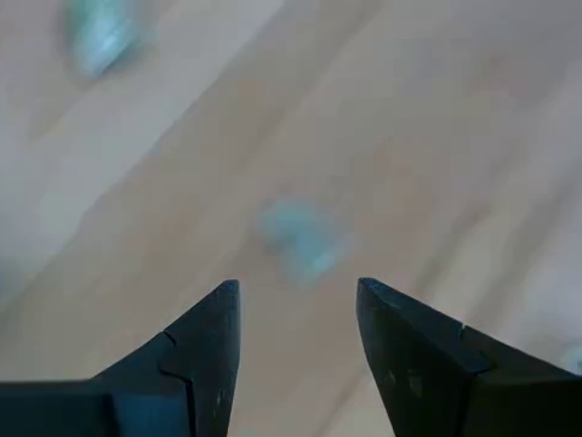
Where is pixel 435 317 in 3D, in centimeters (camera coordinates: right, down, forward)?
(2.9, 2.0, 8.2)

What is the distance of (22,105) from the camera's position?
0.645 ft

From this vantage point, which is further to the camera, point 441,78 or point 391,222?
point 441,78

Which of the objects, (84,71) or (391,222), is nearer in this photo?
(84,71)

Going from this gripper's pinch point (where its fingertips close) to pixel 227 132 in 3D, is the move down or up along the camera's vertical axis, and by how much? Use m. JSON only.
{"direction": "up", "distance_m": 0.071}

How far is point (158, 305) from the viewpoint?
0.21 m

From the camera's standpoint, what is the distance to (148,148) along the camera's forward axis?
21.7cm

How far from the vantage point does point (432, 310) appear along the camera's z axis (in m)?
0.09

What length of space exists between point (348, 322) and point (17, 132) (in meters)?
0.22

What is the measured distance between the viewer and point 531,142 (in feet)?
1.02

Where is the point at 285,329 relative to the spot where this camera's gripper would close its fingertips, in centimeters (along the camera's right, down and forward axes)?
(-0.5, 4.7, 12.8)

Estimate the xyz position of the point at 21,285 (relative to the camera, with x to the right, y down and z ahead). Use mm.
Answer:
(-140, 35, 192)

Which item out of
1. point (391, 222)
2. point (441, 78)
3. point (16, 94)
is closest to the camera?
point (16, 94)

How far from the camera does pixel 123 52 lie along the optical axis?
0.21 metres

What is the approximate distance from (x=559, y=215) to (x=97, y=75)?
0.34 meters

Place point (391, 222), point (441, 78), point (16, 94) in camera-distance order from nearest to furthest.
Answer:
point (16, 94) < point (391, 222) < point (441, 78)

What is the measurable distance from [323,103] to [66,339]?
20.4 cm

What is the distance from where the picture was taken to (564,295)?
12.27 inches

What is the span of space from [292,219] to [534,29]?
248 mm

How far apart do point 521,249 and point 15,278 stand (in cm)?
33.1

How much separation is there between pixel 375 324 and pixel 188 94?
18.3 centimetres

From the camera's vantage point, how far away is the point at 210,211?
22.7 centimetres

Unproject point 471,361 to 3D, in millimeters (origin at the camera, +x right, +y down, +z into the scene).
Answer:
(28, 23, 64)

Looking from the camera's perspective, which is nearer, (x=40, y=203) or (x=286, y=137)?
(x=40, y=203)

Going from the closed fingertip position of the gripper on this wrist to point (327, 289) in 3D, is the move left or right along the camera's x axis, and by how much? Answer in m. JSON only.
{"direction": "right", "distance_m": 0.021}

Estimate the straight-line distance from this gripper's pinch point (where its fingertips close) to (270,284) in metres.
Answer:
0.13

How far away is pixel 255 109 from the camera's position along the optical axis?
240 mm
